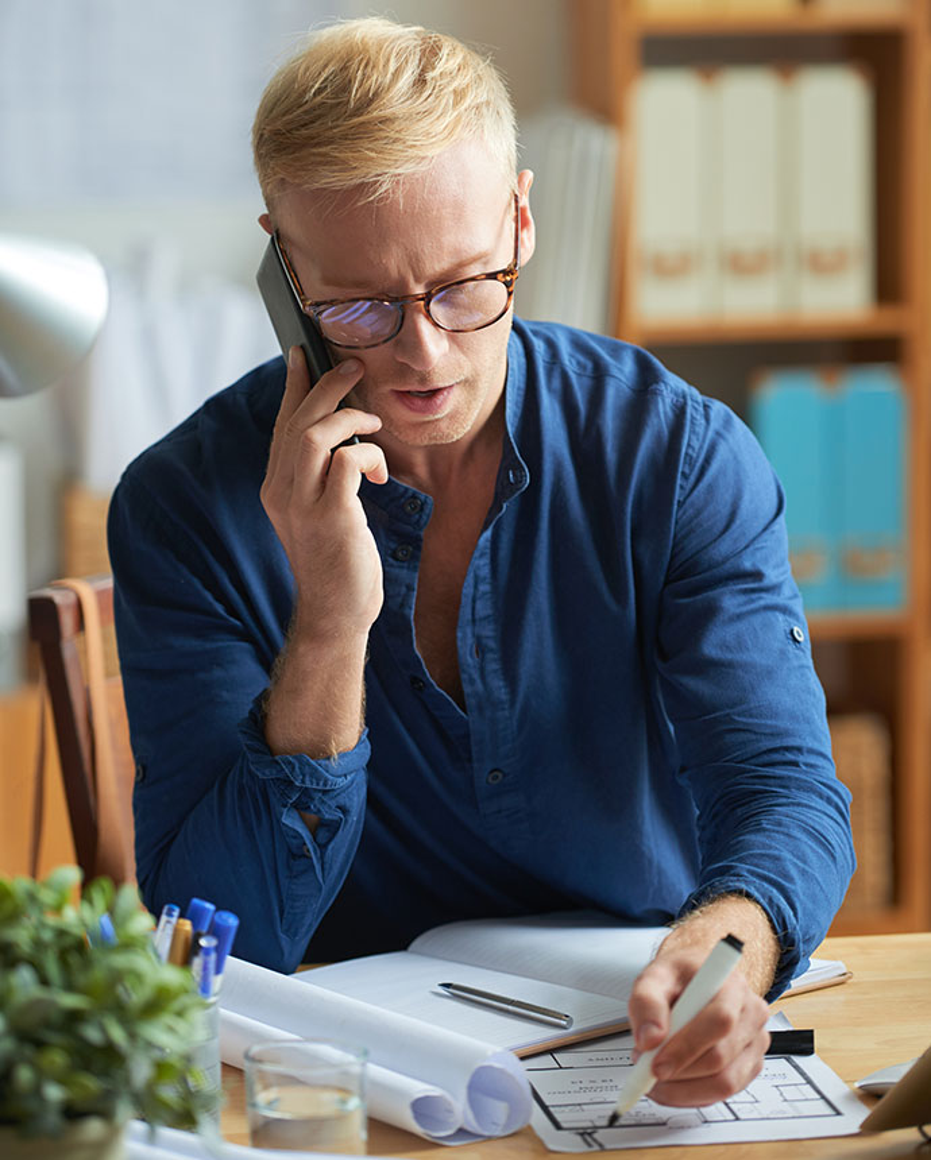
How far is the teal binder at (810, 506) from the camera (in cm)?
356.9
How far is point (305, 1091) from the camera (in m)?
1.544
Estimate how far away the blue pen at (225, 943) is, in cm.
166.6
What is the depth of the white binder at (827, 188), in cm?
355.3
